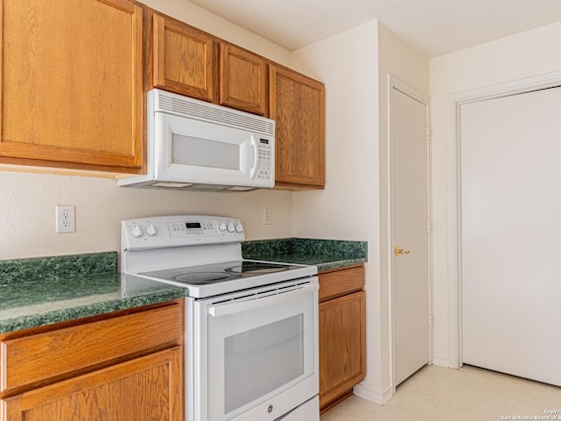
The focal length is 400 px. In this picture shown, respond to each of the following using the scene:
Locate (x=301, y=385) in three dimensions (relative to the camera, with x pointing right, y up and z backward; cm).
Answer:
(10, -82, -188)

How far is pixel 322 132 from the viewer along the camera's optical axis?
2.63 m

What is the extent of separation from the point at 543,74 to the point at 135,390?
9.50 ft

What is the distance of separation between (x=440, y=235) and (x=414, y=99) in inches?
39.7

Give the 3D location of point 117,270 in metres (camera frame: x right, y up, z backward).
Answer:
(-0.77, -0.28, -1.85)

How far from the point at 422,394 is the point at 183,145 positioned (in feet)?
6.86

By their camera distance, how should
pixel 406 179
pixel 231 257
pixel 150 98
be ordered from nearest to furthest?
pixel 150 98, pixel 231 257, pixel 406 179

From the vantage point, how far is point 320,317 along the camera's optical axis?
2.12m

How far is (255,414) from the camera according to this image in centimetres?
164

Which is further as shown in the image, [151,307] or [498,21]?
[498,21]

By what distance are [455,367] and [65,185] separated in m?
2.78

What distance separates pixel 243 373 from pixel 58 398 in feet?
2.29

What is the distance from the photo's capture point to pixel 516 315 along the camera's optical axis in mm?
2730

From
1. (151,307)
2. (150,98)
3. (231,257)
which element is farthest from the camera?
(231,257)

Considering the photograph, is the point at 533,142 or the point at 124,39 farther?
the point at 533,142

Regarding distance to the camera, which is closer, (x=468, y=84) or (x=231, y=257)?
(x=231, y=257)

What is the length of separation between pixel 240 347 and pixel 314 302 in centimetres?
49

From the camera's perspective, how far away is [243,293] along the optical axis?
1.60 meters

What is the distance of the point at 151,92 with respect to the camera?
1.65 metres

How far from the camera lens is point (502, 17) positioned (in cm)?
242

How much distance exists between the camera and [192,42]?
181 centimetres

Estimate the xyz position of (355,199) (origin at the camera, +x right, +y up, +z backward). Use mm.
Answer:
(471, 68, -2519)

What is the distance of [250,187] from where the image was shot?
210 cm
